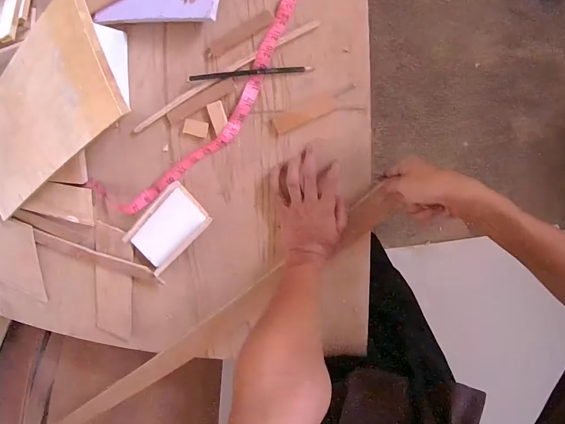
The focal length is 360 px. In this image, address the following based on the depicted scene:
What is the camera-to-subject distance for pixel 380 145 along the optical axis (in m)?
1.156

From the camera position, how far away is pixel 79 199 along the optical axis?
20.20 inches

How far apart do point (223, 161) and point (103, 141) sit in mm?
196

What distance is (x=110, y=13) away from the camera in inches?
16.33

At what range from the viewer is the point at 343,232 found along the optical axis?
1.606 feet

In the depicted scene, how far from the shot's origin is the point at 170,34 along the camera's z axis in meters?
0.441

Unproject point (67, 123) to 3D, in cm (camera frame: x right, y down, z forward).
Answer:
(-24.9, -9.1, 34.5)

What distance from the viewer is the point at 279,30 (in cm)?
42.9

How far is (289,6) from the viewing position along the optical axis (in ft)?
1.362

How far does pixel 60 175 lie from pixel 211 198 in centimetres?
24.9

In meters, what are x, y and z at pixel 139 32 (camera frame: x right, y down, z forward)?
(-0.215, -0.247, 0.437)

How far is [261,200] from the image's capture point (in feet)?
1.662

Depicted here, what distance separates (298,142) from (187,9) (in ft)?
0.779

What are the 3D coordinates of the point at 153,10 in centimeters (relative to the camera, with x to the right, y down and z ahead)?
(-18.5, -26.4, 40.6)

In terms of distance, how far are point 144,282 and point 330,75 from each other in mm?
435

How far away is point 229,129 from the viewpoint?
0.469m
